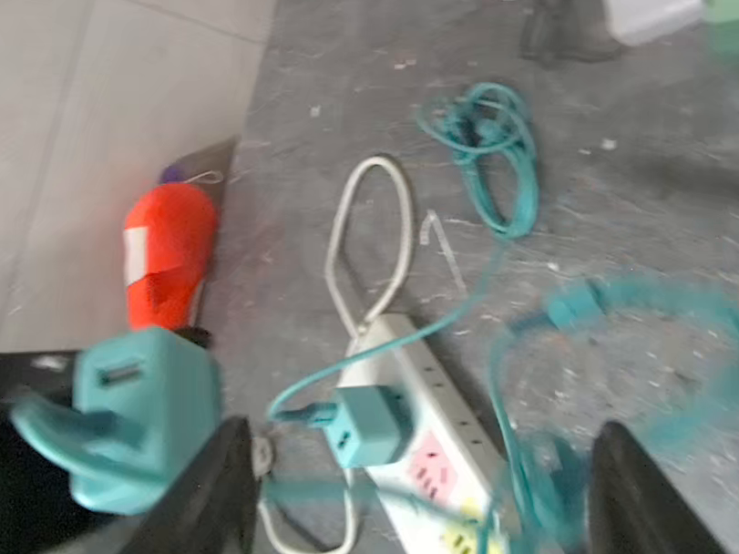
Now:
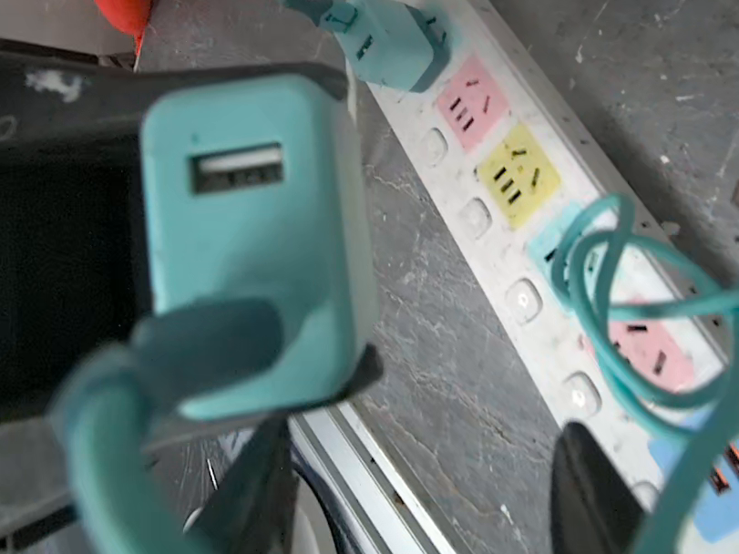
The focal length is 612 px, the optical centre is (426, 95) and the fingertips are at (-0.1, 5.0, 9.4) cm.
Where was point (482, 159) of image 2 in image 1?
[445, 526]
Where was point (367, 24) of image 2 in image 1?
[344, 420]
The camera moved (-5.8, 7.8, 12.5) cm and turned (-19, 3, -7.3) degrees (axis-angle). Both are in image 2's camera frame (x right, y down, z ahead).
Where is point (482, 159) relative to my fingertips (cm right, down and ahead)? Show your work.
Same point in image 1: (445, 526)
Lens distortion: small, but non-square pixels can throw off triangulation
Depth by eye ≈ 29.2 cm
Right of the camera ≈ 2.7 cm
Down from the camera ≈ 2.8 cm
From the fingertips = (right, down, depth) - fingertips = (2.7, 2.8, 29.2) - (-0.1, 5.0, 9.4) = (2.8, -2.2, 19.8) cm
Would closing now pinch that exact spot? no
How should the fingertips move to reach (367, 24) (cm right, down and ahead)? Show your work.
Same point in image 1: (344, 420)
Lens distortion: small, but non-square pixels can throw off triangulation
Depth by eye ≈ 28.6 cm
Right of the camera ≈ -2.7 cm
Down from the camera ≈ -3.1 cm
From the fingertips = (right, down, depth) - fingertips = (-2.7, -3.1, 28.6) - (-0.1, 5.0, 9.4) = (-2.6, -8.1, 19.2) cm
Would closing now pinch that exact spot? no
